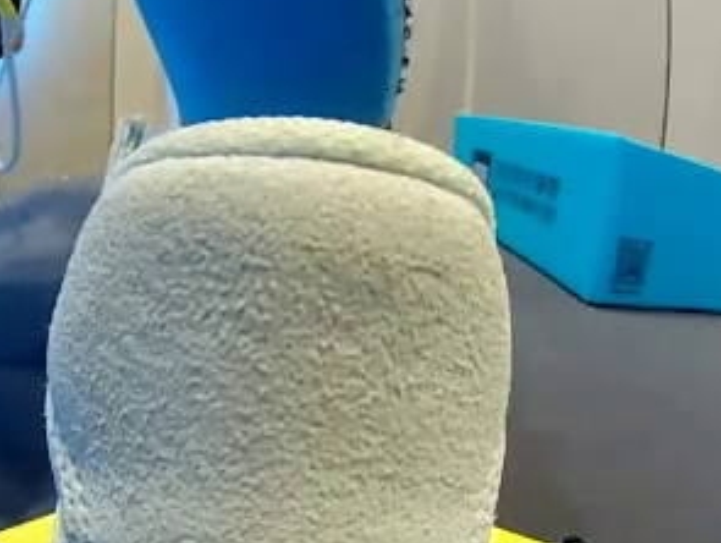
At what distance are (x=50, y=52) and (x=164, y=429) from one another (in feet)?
6.731

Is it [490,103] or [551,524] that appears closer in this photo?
[551,524]

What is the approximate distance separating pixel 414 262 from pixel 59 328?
50 millimetres

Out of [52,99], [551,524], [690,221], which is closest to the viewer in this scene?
[551,524]

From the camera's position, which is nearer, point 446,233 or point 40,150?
point 446,233

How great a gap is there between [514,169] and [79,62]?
174.2 cm

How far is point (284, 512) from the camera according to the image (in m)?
0.056

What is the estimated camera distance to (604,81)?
68.07 inches

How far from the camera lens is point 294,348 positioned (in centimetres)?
6.0

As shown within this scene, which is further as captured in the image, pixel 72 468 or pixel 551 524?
pixel 551 524

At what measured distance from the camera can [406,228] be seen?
0.218 ft

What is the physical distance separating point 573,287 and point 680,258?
4.61 inches

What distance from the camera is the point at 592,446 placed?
214mm

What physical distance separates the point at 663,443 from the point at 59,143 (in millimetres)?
2014

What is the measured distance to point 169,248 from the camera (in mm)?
61

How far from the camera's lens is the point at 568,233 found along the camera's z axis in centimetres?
44.2

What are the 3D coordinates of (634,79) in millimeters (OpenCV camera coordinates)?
(1088, -753, 1704)

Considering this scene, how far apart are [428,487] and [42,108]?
2.048m

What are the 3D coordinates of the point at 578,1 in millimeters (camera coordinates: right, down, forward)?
(870, -1029, 1651)

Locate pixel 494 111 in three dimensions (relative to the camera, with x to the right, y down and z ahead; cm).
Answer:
(51.7, -59.7, 182.3)

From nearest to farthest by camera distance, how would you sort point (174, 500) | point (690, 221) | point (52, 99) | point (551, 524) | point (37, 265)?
1. point (174, 500)
2. point (551, 524)
3. point (37, 265)
4. point (690, 221)
5. point (52, 99)

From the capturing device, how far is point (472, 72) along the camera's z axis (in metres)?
1.785

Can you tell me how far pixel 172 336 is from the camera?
0.059 meters
